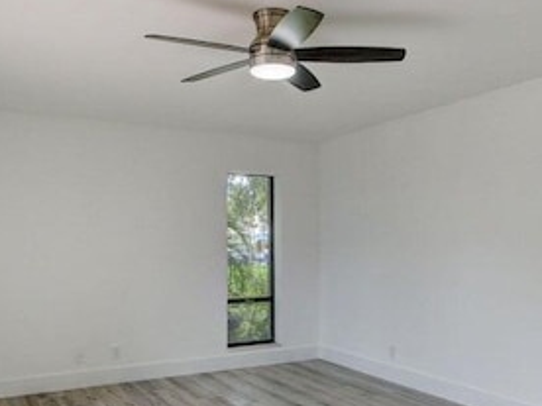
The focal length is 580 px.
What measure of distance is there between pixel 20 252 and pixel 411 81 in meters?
3.67

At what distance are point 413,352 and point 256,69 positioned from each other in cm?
345

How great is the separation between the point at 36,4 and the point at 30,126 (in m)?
2.71

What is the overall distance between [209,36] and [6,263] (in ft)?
10.3

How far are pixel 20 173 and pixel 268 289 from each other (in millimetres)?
2866

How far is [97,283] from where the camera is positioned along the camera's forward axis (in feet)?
18.2

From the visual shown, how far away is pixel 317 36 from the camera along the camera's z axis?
3.30m

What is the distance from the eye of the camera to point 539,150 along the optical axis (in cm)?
427

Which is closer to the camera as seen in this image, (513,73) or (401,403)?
(513,73)

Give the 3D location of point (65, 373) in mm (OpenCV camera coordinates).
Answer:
(-1886, 1575, 5348)

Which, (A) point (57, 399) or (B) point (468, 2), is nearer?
(B) point (468, 2)

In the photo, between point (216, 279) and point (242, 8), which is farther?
point (216, 279)

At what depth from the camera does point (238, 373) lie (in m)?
5.97

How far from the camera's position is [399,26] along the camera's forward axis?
3149 millimetres

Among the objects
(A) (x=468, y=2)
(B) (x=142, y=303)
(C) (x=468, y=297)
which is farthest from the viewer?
(B) (x=142, y=303)

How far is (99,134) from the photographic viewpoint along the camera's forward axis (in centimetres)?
561

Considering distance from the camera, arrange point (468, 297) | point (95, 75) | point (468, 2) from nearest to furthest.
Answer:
point (468, 2)
point (95, 75)
point (468, 297)

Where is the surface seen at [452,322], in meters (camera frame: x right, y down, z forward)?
(1.55, 1.03, 4.94)

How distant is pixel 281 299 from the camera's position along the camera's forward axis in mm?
6532

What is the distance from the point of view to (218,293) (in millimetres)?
6190

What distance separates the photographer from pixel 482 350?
4.67 meters

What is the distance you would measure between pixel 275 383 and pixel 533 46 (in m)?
3.73

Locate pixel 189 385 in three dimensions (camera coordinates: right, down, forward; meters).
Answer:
(-0.77, 1.73, 5.50)
